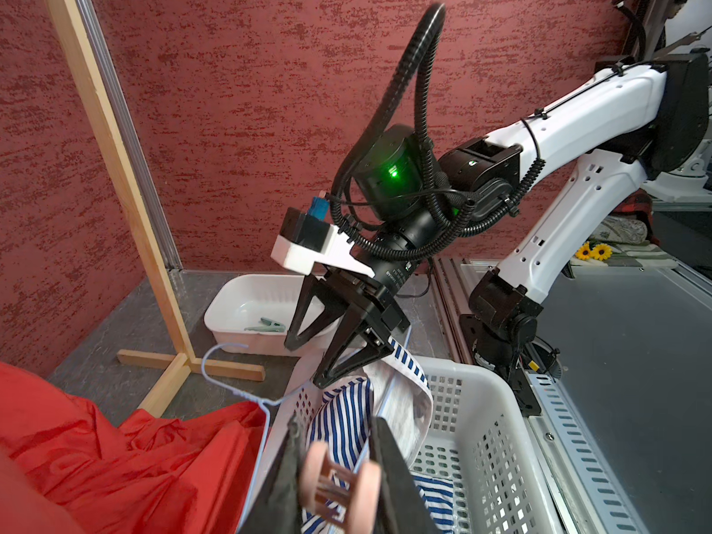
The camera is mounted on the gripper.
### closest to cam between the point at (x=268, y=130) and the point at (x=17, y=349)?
The point at (x=17, y=349).

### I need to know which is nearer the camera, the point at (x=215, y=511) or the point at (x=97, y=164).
The point at (x=215, y=511).

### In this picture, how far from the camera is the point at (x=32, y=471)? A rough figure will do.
30 cm.

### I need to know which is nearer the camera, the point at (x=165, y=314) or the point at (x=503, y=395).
The point at (x=503, y=395).

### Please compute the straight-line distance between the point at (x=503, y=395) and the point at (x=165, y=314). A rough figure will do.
48 cm.

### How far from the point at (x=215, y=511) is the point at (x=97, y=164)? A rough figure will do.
66 cm.

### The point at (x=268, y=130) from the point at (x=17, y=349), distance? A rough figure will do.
58 cm.

